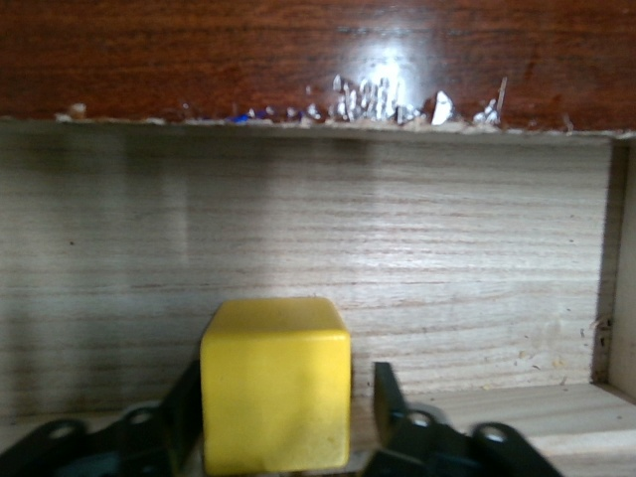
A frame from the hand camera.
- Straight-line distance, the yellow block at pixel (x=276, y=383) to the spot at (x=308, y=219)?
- 7 centimeters.
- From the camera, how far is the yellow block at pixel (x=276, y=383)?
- 13 centimeters.
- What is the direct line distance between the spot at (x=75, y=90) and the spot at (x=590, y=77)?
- 12 centimeters.
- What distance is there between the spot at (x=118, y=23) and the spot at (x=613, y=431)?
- 22 centimeters.
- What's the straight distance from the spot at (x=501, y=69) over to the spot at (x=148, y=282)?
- 15 centimeters.
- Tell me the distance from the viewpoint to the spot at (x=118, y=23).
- 8 centimeters.
